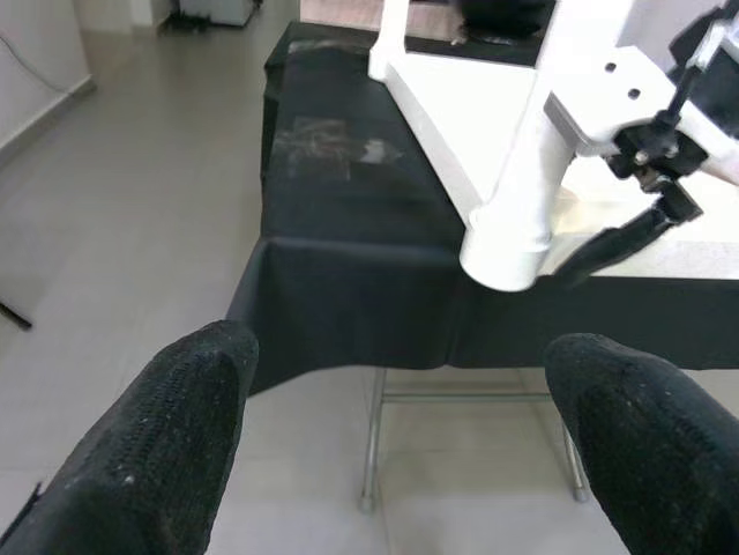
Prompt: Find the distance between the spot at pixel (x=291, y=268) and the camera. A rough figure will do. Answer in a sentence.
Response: By my estimate, the spot at pixel (x=291, y=268) is 13 inches from the camera.

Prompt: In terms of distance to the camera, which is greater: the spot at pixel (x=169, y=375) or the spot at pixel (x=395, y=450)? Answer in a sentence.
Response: In this photo, of the spot at pixel (x=169, y=375) and the spot at pixel (x=395, y=450), the more distant one is the spot at pixel (x=395, y=450).

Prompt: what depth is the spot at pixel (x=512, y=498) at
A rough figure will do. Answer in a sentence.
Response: Looking through the camera, the spot at pixel (x=512, y=498) is about 34 inches away.

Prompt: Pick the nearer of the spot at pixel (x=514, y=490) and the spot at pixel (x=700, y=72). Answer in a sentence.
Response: Comparing the spot at pixel (x=514, y=490) with the spot at pixel (x=700, y=72), the nearer to the camera is the spot at pixel (x=700, y=72).

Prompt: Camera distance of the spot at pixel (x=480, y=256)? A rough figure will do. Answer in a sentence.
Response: From the viewpoint of this photo, the spot at pixel (x=480, y=256) is 13 inches away.

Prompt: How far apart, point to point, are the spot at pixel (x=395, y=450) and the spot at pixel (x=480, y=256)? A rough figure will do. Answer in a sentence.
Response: The spot at pixel (x=395, y=450) and the spot at pixel (x=480, y=256) are 28 inches apart.

